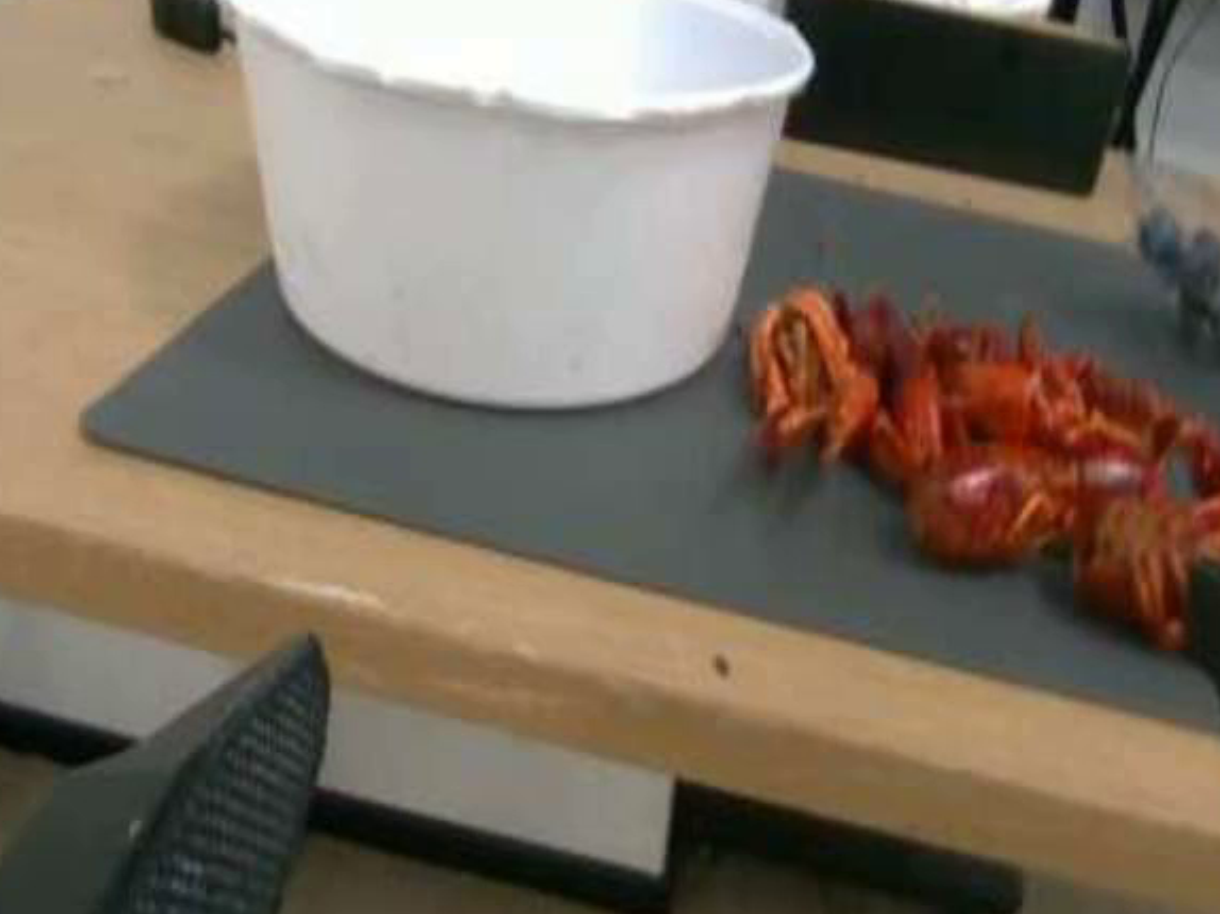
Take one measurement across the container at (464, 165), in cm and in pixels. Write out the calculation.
Physical size ≈ 18.1 cm
Opposite edges: (254, 124), (752, 223)
Apparent size = √((752 − 254)² + (223 − 124)²) = 508 px
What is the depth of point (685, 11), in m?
0.484
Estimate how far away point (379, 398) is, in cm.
37.4
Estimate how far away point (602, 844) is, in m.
1.268
